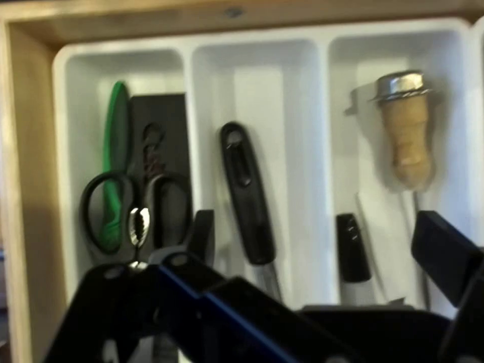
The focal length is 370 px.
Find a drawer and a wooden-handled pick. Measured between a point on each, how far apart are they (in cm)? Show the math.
Drawer: pixel (34, 26), depth ≈ 23.2 cm
Wooden-handled pick: pixel (402, 96), depth ≈ 24.5 cm
Offset across the image ≈ 23.9 cm
Depth offset = 24.5 - 23.2 = 1.3 cm
Straight-line distance = sqrt(offset across the image^2 + depth offset^2) = sqrt(23.9^2 + 1.3^2) = 23.9 cm
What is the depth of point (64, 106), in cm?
25.4
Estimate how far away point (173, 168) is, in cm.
27.9
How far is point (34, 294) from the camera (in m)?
0.23
